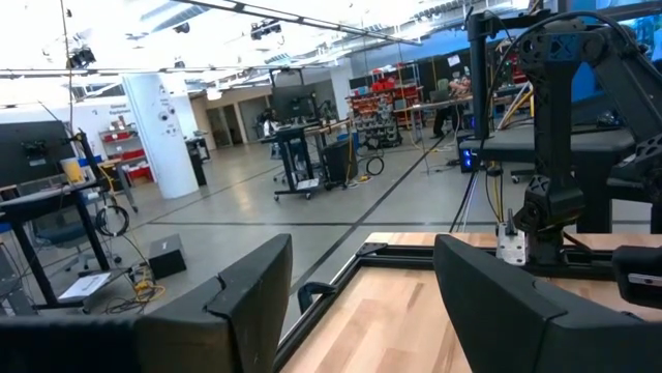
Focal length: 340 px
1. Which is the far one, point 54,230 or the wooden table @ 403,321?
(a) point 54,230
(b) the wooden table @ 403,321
(a) point 54,230
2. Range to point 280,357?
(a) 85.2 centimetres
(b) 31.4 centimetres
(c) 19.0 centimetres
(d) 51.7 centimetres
(d) 51.7 centimetres
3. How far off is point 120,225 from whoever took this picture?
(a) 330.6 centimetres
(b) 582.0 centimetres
(a) 330.6 centimetres
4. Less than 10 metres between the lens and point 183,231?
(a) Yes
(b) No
(a) Yes
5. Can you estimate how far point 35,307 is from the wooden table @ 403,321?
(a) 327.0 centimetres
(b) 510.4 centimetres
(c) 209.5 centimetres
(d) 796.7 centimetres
(a) 327.0 centimetres
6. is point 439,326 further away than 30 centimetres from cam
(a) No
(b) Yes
(b) Yes
